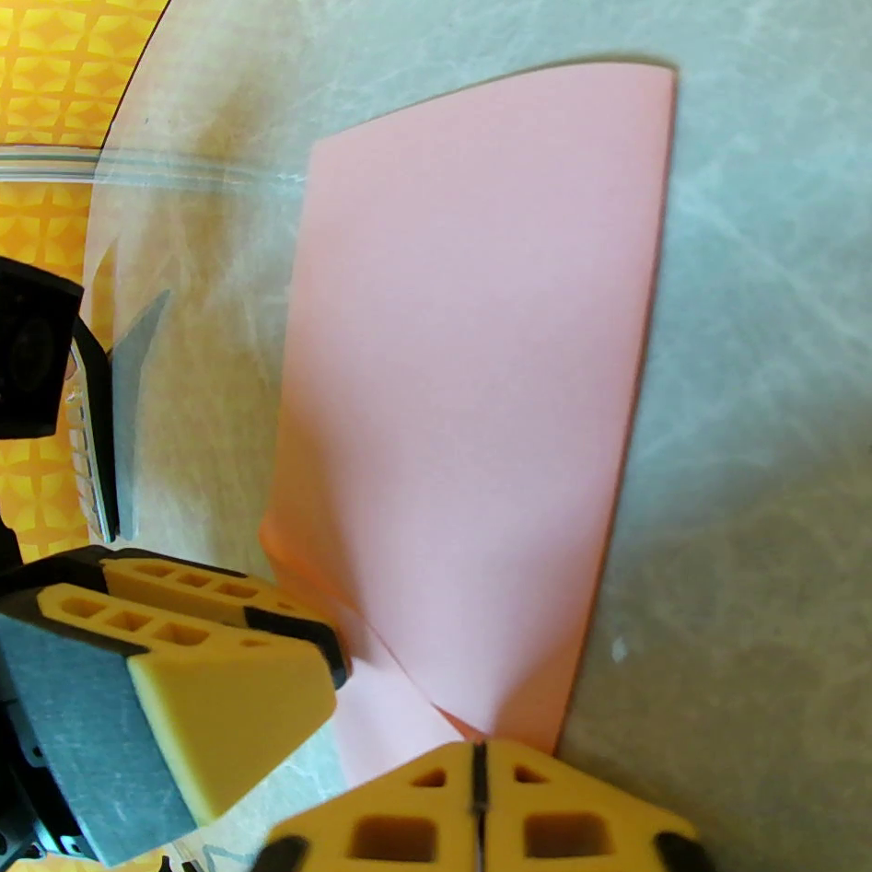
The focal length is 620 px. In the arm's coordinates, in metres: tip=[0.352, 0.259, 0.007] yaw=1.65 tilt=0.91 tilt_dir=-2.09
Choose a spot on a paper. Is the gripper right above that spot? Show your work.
Paper: pixel (469, 394)
Where the gripper would land: (502, 740)
Offset right in the image ≈ -0.007 m
Offset up in the image ≈ 0.057 m
Image right, in the arm's axes = (cos(yaw), sin(yaw)) = (cos(1.65), sin(1.65)) = (-0.079, 0.997)
Image up, in the arm's axes = (-sin(yaw), cos(yaw)) = (-0.997, -0.079)
Move = offset right * image right + offset up * image up = -0.007 * (-0.079, 0.997) + 0.057 * (-0.997, -0.079) = (-0.056, -0.011) m
New position = tip + move = (0.352, 0.259) + (-0.056, -0.011) = (0.296, 0.248) m
Distance to move = sqrt((-0.056)^2 + (-0.011)^2) = 0.057 m
Lined up (within 0.02 m)? 0.057 >= 0.02, so no
